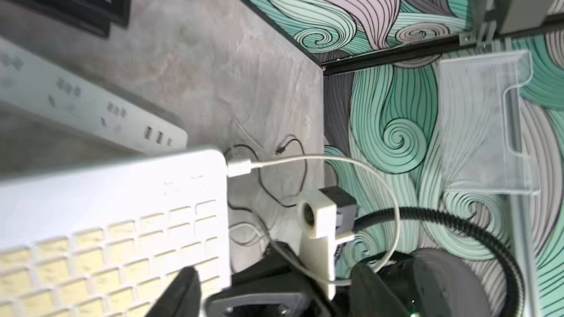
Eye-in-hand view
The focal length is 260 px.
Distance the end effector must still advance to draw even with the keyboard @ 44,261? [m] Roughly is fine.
Along the tool axis, the keyboard @ 44,261 sits beyond the tool tip by 0.04 meters.
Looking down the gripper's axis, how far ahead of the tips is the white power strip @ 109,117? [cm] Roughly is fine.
Along the tool axis, the white power strip @ 109,117 sits beyond the tool tip by 16 centimeters.
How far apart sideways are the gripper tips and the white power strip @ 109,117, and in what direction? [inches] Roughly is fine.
The left/right gap between the gripper fingers and the white power strip @ 109,117 measures 6 inches left.
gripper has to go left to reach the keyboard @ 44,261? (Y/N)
Y
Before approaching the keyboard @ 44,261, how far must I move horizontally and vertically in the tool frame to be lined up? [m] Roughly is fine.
The in-plane displacement from the gripper axis to the keyboard @ 44,261 amounts to 0.13 meters left and 0.04 meters down.
